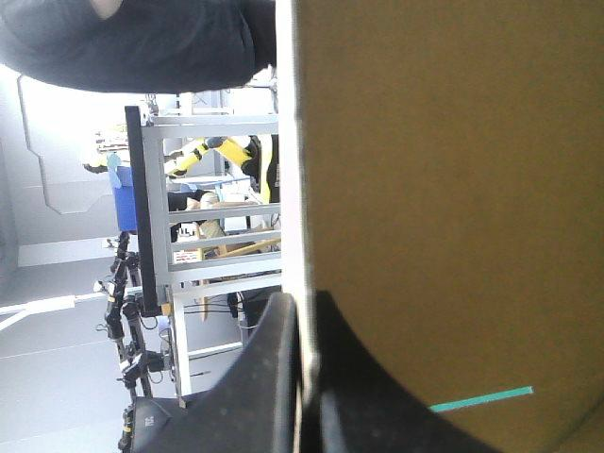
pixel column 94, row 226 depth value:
5.00 m
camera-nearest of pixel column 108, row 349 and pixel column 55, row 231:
pixel column 108, row 349
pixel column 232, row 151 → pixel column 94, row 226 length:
2.69 m
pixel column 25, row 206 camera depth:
4.75 m
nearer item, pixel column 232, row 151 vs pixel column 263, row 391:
pixel column 263, row 391
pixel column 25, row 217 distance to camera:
4.79 m
